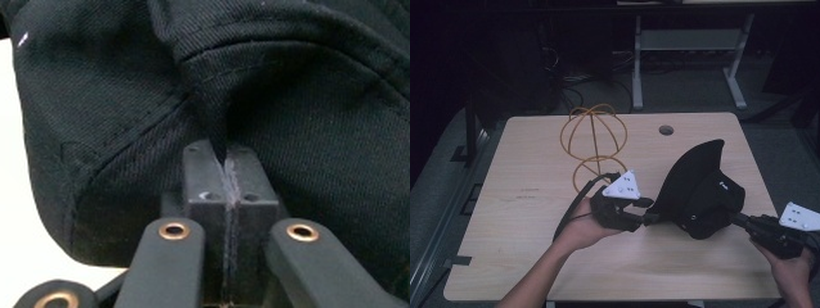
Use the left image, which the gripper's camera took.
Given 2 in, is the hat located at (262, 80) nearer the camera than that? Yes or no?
No.
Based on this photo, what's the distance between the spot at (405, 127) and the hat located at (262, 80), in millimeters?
It comes to 38 mm.
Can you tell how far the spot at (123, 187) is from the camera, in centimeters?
Roughly 9.9 cm.
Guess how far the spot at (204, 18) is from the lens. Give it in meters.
Around 0.087 m.
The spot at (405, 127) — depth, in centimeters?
It's about 9.6 cm away.
